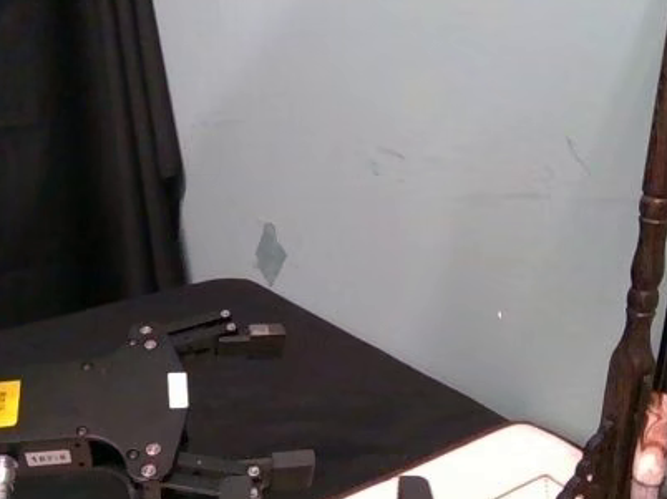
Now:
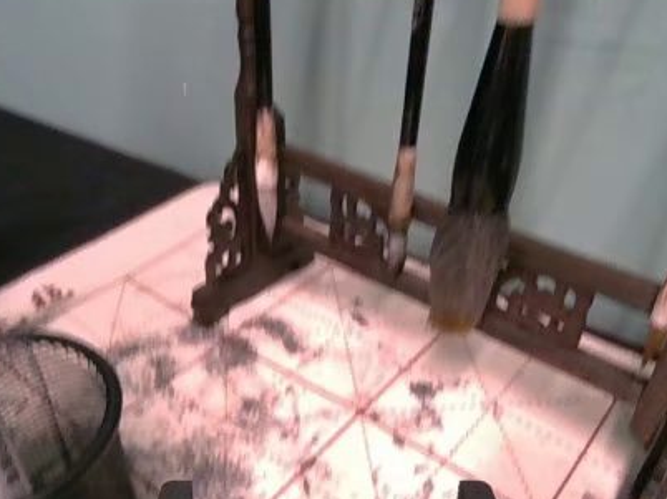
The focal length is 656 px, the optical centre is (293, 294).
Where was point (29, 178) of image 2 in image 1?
[316, 386]
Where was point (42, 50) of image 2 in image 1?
[345, 258]
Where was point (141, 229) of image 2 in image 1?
[439, 471]
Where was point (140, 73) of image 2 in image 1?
[450, 294]
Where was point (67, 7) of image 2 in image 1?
[379, 222]
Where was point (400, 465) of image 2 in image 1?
out of view
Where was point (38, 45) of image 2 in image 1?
[343, 254]
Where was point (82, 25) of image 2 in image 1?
[392, 240]
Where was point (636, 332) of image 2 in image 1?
out of view
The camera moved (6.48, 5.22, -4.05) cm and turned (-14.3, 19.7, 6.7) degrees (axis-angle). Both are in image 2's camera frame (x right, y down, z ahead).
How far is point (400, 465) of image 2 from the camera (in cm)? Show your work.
Same point in image 1: out of view, so can't triangulate
Depth by eye ≈ 32.0 cm
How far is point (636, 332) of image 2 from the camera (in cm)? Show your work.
Same point in image 1: out of view, so can't triangulate
Depth by eye ≈ 37.7 cm
